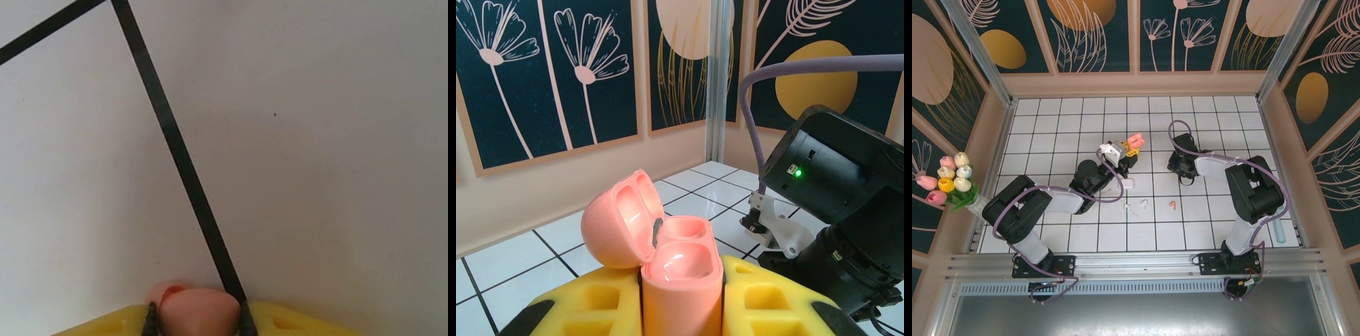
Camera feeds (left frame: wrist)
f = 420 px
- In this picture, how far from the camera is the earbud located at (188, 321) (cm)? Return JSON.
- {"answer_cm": 8.6}
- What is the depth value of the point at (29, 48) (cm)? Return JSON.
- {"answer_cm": 10.3}
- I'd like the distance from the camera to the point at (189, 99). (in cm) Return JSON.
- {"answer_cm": 9.4}
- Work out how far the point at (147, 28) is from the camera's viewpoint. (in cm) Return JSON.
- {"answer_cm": 9.5}
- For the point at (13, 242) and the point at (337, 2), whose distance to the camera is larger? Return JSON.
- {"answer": "point at (13, 242)"}
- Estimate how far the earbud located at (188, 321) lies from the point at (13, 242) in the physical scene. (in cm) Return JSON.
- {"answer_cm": 5.6}
